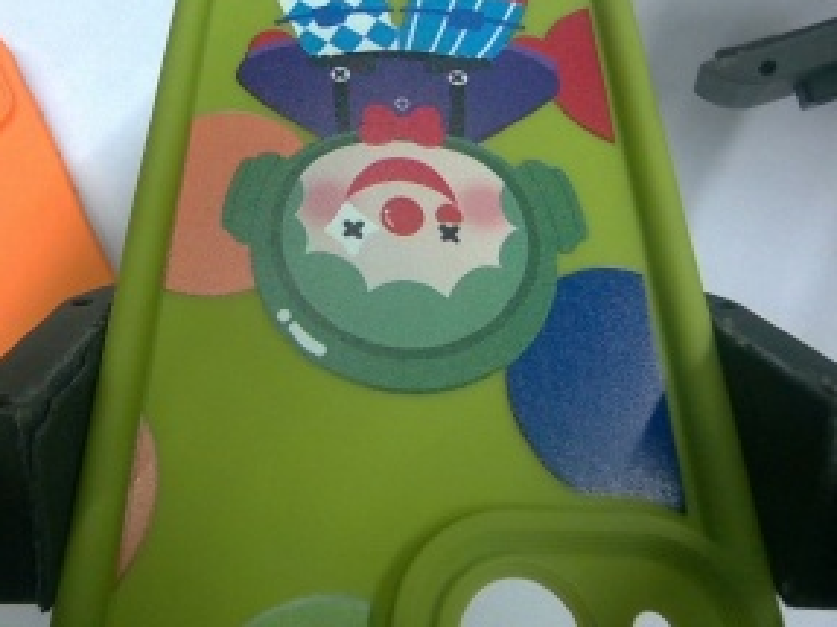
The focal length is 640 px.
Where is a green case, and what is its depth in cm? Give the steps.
Position in the image: (415, 374)
Opposite edges: (121, 277), (695, 277)
Size in the image = 695 - 121 = 574 px
Actual size ~ 6.8 cm
Depth = focal length * actual size / size in the image = 640 * 6.8 / 574 = 7.6 cm
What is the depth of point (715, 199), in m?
0.210
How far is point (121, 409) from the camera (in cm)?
6.8
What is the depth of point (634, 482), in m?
0.068
